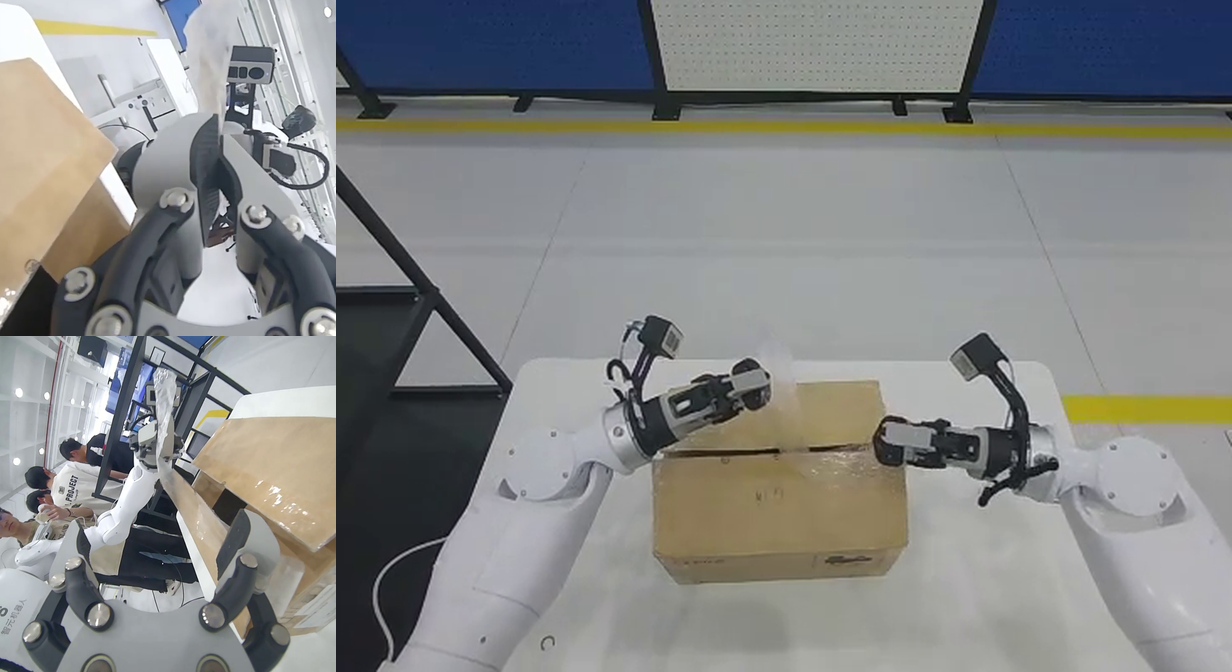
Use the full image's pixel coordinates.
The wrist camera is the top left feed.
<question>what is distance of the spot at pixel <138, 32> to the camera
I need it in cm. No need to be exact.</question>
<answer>In camera coordinates, the spot at pixel <138, 32> has a depth of 396 cm.</answer>
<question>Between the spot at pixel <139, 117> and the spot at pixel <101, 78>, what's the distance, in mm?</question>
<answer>Between the spot at pixel <139, 117> and the spot at pixel <101, 78>, the distance is 691 mm.</answer>
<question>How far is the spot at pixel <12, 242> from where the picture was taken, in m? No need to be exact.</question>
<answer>In this image, the depth of the spot at pixel <12, 242> is roughly 0.18 m.</answer>
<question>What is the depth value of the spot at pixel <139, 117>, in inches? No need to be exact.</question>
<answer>In this image, the depth of the spot at pixel <139, 117> is roughly 118 in.</answer>
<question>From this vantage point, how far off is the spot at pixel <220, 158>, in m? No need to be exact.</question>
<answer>The spot at pixel <220, 158> has a depth from the camera of 0.11 m.</answer>
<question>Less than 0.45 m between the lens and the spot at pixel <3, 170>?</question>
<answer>Yes.</answer>
